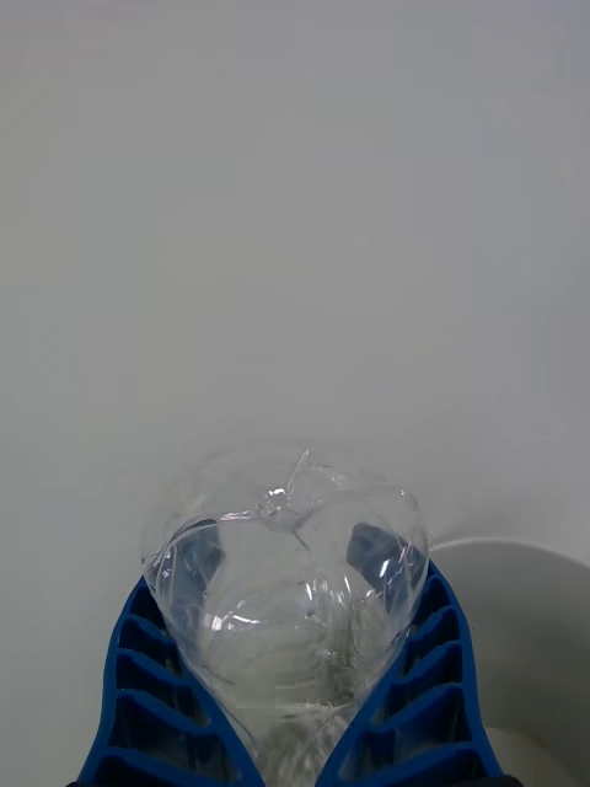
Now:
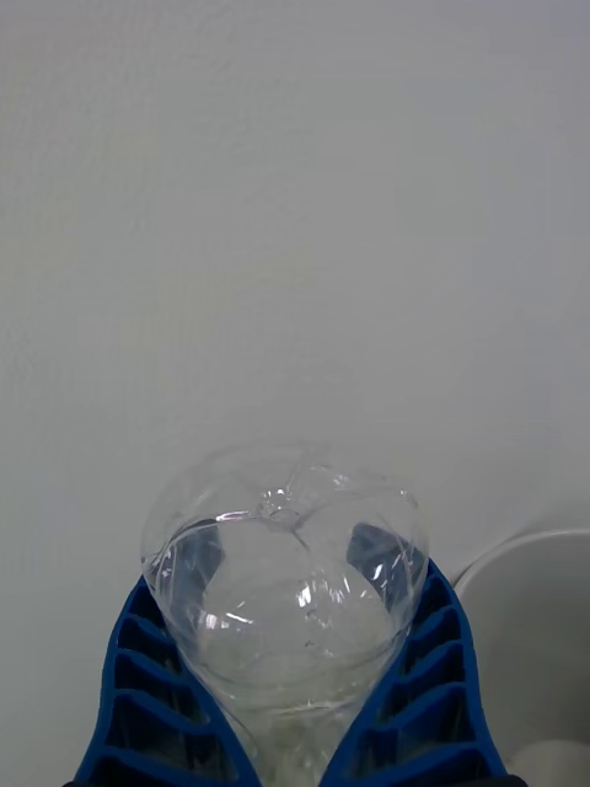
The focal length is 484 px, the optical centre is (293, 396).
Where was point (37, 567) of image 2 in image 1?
out of view
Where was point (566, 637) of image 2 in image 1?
[474, 632]
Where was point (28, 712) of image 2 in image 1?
out of view
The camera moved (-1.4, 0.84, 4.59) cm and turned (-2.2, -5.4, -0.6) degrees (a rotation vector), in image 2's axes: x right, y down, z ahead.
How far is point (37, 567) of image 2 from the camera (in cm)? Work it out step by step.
In image 1: out of view, so can't triangulate
Depth ≈ 18.9 cm
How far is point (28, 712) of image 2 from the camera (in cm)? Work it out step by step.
In image 1: out of view, so can't triangulate
Depth ≈ 20.6 cm
